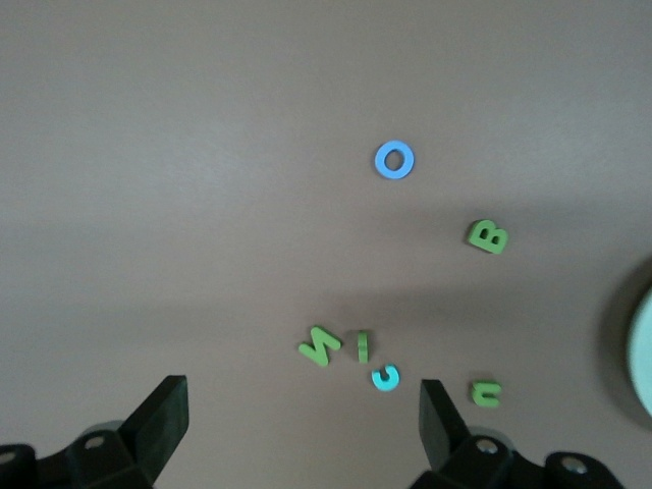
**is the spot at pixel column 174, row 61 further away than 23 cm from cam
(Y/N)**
Y.

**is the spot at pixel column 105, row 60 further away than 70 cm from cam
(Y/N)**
N.

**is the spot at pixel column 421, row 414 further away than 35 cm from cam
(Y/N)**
N.

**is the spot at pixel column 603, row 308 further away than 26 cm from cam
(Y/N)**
Y.

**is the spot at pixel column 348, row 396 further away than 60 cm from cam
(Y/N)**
N.

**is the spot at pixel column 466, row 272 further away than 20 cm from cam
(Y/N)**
Y.

